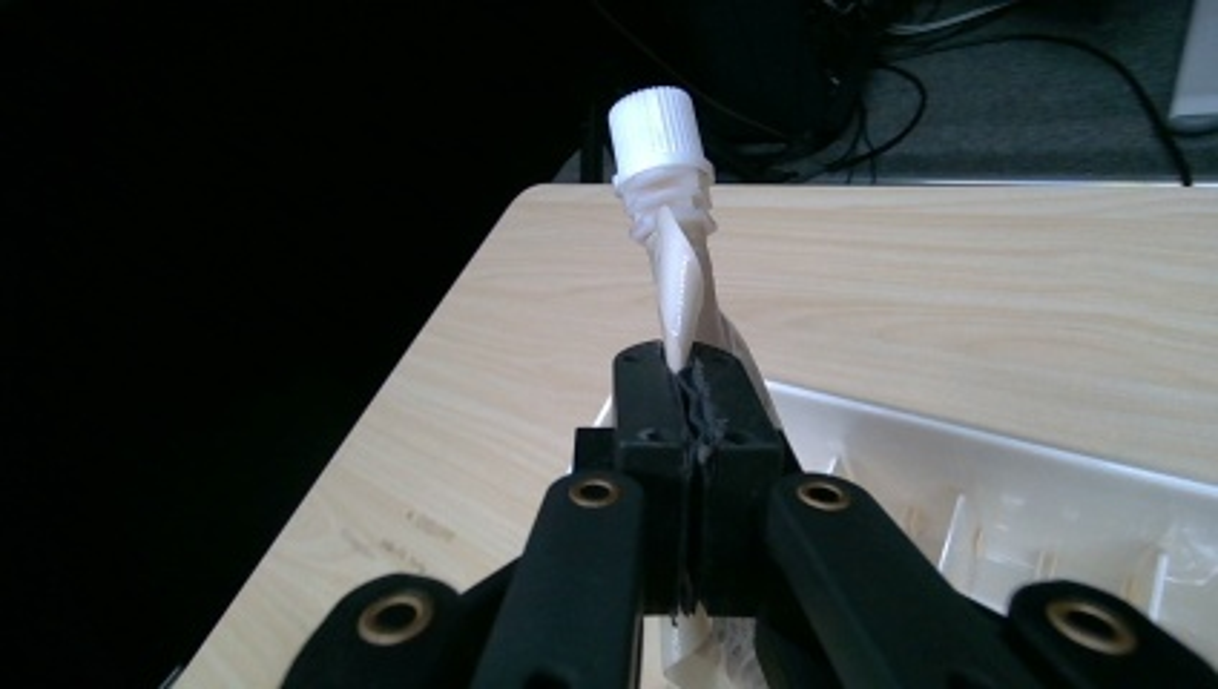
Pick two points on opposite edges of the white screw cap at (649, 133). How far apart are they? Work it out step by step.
Real size ~ 1.4 cm
Endpoints: (613, 137), (696, 129)
Size in pixels = sqrt((696 - 613)**2 + (137 - 129)**2) = 83 px
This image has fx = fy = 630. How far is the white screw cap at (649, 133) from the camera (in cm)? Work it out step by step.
Distance = focal length * real size / size in pixels = 630 * 1.4 / 83 = 10.6 cm
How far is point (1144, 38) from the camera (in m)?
1.11
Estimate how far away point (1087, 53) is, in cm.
115.7
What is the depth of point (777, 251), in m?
0.41
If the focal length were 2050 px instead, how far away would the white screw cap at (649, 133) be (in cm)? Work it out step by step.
Distance = focal length * real size / size in pixels = 2050 * 1.4 / 83 = 34.6 cm
